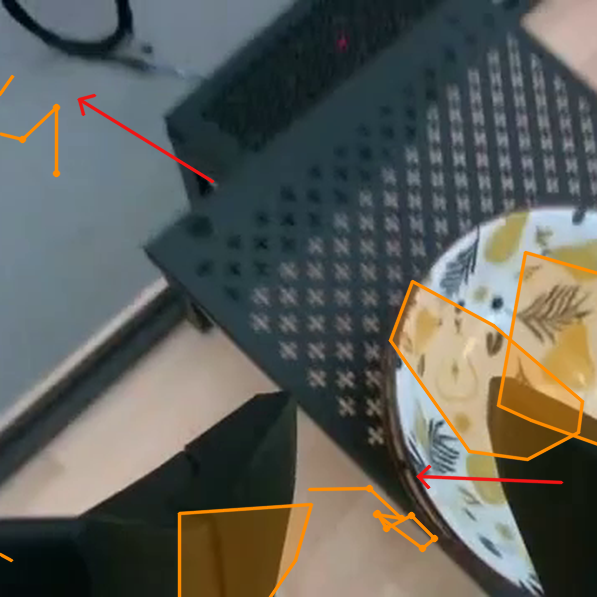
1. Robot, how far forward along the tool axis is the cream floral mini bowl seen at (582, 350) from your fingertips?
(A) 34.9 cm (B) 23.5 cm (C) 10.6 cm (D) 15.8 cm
C
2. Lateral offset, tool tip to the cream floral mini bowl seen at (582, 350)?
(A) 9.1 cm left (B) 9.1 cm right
B
